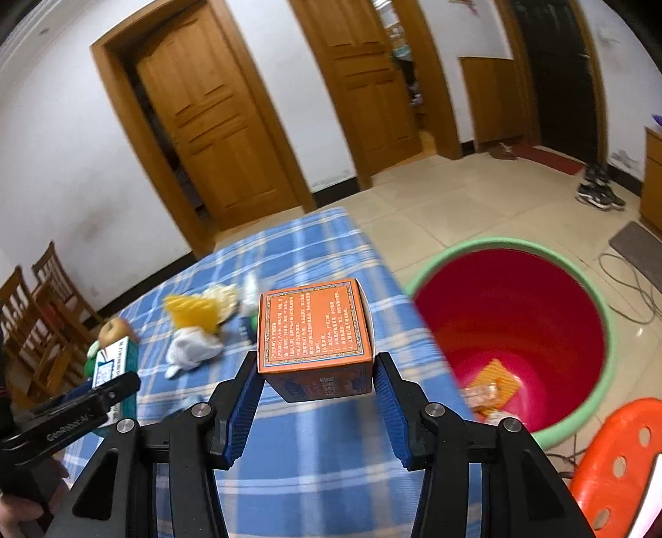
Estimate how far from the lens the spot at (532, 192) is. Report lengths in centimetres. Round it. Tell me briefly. Maybe 129 centimetres.
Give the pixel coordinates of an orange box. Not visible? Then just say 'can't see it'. (314, 335)
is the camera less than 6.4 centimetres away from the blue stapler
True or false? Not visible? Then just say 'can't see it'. can't see it
